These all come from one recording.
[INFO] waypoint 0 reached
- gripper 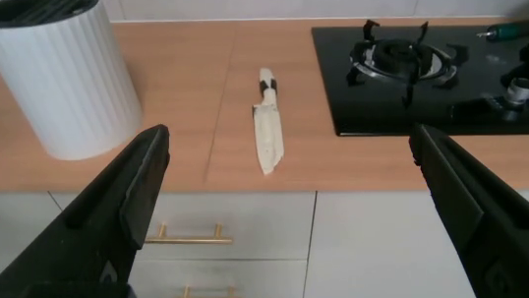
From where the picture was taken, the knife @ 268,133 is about 487 millimetres away.
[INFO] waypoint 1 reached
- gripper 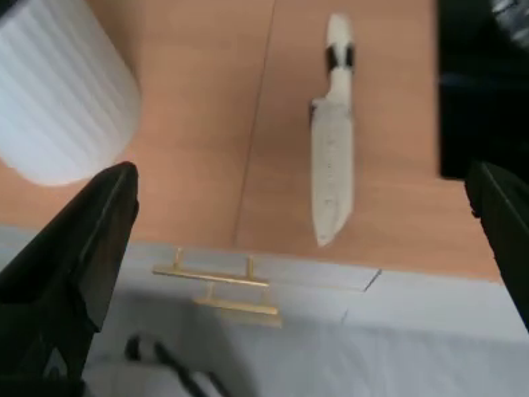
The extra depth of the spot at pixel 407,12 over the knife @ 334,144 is 74 millimetres.
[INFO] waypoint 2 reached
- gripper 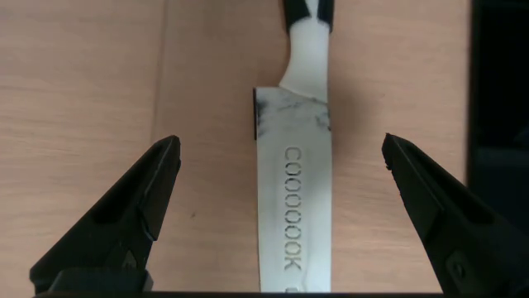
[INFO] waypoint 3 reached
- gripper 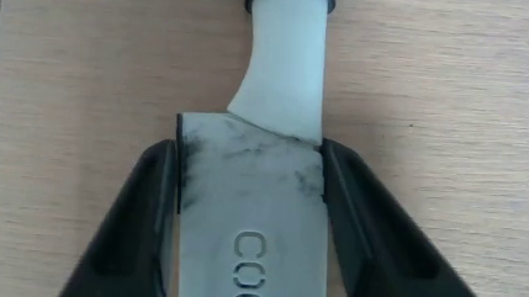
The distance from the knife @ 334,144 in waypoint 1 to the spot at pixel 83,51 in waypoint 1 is 246 millimetres.
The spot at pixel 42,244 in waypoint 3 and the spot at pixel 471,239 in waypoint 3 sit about 151 millimetres from each other.
